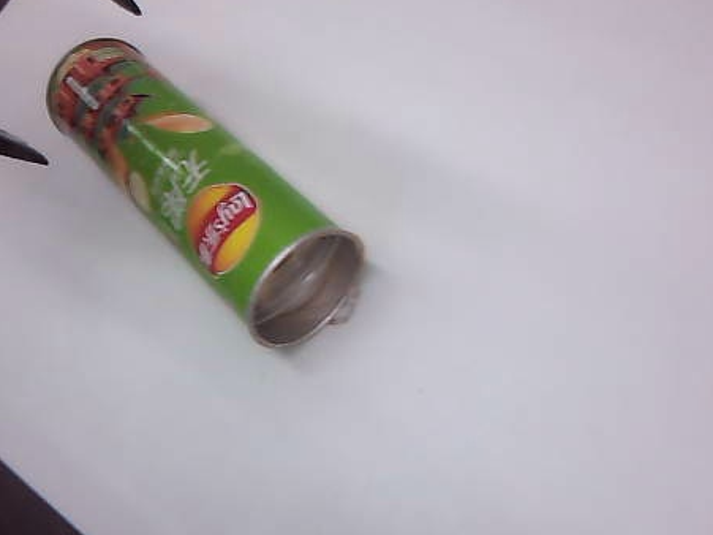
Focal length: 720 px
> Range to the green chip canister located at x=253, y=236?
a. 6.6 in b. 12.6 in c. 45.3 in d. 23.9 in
b.
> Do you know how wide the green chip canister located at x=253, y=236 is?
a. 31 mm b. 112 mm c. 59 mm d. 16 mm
c.
